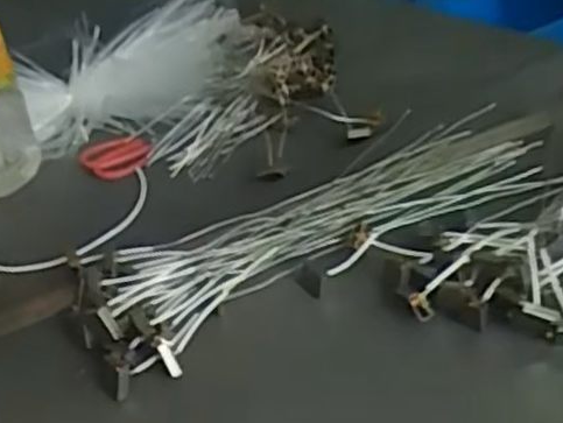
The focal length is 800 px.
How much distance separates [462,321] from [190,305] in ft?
0.827

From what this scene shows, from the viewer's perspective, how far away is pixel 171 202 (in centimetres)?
106.9

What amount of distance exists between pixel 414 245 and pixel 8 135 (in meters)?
0.593

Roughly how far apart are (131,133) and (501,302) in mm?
604

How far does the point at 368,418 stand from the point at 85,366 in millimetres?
274

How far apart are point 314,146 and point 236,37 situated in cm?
24.1

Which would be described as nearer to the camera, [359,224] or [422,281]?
[422,281]

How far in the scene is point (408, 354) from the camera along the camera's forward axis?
736 millimetres

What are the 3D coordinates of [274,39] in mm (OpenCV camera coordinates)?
(-11, -258, 1199)

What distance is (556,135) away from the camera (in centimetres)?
108.1

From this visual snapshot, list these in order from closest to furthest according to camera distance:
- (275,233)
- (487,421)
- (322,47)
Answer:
(487,421) → (275,233) → (322,47)

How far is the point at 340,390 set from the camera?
718 millimetres

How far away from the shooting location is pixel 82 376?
0.750 metres

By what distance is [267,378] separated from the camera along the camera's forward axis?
728mm

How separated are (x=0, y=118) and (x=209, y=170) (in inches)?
12.05

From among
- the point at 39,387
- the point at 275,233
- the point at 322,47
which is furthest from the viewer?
the point at 322,47

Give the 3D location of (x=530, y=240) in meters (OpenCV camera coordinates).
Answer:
(0.248, 0.029, 0.821)

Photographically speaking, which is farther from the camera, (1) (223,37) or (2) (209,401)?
(1) (223,37)

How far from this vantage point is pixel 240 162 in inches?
41.59

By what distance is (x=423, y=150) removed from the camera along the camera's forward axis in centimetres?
105.4

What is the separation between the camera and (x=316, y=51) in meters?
1.196

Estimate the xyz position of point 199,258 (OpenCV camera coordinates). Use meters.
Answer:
(-0.085, 0.049, 0.835)

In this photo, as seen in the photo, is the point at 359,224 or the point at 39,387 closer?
the point at 39,387
